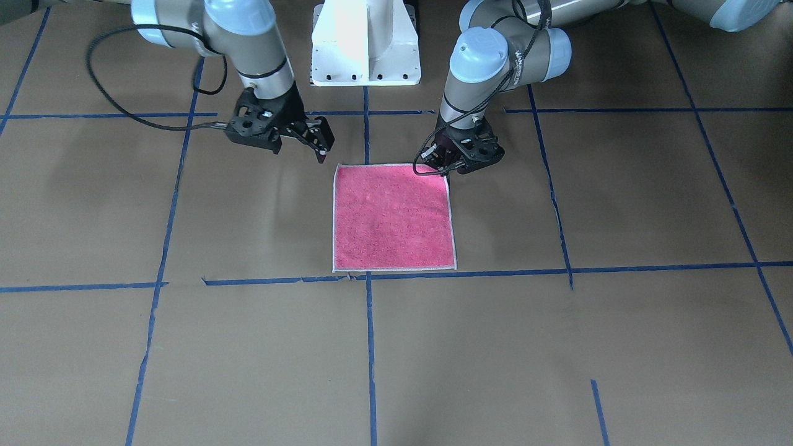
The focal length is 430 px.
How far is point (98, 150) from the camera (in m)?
0.92
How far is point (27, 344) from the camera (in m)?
0.76
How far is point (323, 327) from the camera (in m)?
0.79
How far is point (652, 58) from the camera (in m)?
1.11
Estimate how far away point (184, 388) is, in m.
0.74
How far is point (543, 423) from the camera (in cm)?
74.6
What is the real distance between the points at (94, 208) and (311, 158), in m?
0.45
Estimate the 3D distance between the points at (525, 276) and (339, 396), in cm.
41.9
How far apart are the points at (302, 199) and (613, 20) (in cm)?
96.7
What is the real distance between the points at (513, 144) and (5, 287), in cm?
106.1
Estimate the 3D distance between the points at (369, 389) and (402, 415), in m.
0.07
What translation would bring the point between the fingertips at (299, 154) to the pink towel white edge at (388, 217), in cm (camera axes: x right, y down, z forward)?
16.4, 11.7, 8.2
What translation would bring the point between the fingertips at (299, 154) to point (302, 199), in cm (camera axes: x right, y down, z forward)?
-1.5, 7.9, 8.8
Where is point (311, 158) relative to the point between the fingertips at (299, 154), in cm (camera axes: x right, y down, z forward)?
-0.4, -1.4, 13.7
